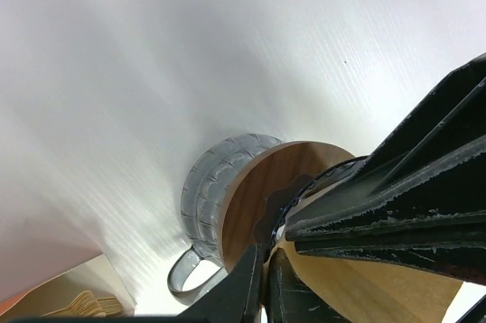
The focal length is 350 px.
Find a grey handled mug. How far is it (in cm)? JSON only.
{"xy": [215, 170], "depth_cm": 24.6}
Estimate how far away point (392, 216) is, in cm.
9.0
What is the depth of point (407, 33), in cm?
30.9
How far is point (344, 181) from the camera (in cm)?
12.5
